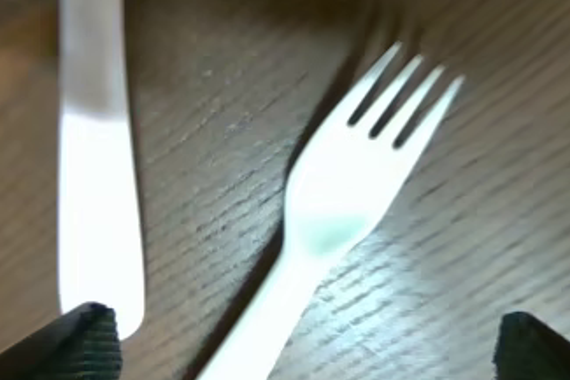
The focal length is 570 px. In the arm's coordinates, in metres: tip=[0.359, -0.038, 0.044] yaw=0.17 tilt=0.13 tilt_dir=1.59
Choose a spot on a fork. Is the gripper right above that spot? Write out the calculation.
Fork: pixel (353, 165)
Going straight down, the gripper lands at: (300, 216)
Error right in the image ≈ 0.014 m
Error up in the image ≈ 0.014 m
Image right, in the arm's axes = (cos(yaw), sin(yaw)) = (cos(0.17), sin(0.17)) = (0.986, 0.169)
Image up, in the arm's axes = (-sin(yaw), cos(yaw)) = (-0.169, 0.986)
Move = error right × image right + error up × image up = 0.014 × (0.986, 0.169) + 0.014 × (-0.169, 0.986) = (0.011, 0.016) m
Target = tip + move = (0.359, -0.038) + (0.011, 0.016) = (0.370, -0.022) m
Length of the move = √(0.011² + 0.016²) = 0.019 m
Lined up (within 0.02 m)? 0.019 < 0.02, so yes
